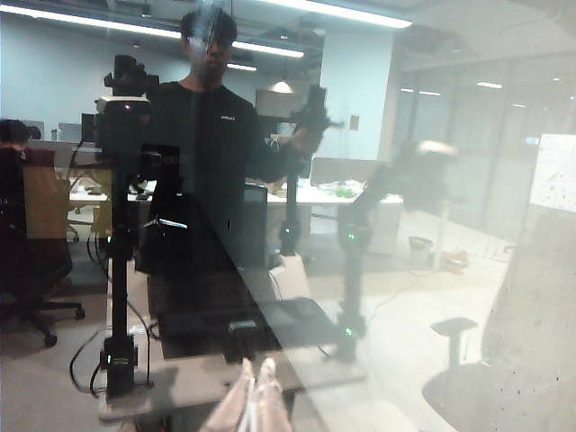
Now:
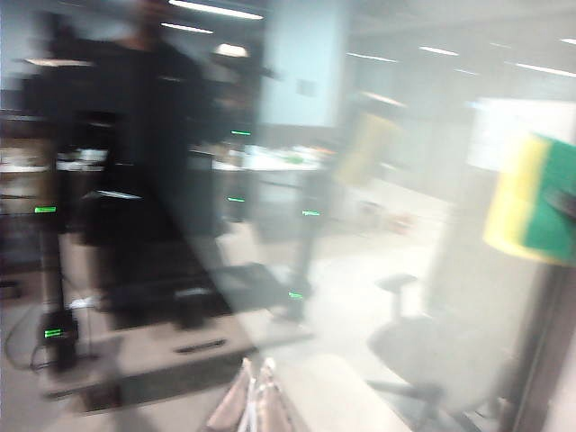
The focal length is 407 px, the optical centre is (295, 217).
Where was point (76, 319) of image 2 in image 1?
[136, 345]
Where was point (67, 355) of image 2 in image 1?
[120, 381]
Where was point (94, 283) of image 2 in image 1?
[153, 309]
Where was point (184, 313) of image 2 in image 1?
[236, 346]
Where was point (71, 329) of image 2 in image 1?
[130, 355]
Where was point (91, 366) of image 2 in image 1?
[146, 394]
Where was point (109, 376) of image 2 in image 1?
[162, 406]
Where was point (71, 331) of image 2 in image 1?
[131, 357]
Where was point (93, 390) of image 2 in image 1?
[146, 418]
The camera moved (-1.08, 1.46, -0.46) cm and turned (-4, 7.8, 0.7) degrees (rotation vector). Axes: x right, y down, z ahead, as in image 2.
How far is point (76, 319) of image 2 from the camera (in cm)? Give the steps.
Match in image 1: (136, 345)
Lens distortion: small
Corrected for the turn = (136, 345) rotated by (4, -7.8, -0.7) degrees = (74, 324)
Shift in y = 324 − 319 = 5 px, too small to triangulate
Depth by eye ≈ 97.9 cm
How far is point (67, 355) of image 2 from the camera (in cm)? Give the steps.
Match in image 1: (120, 381)
Lens distortion: small
Corrected for the turn = (120, 381) rotated by (4, -7.8, -0.7) degrees = (58, 362)
Shift in x = 58 − 67 = -9 px, too small to triangulate
Depth by eye ≈ 98.3 cm
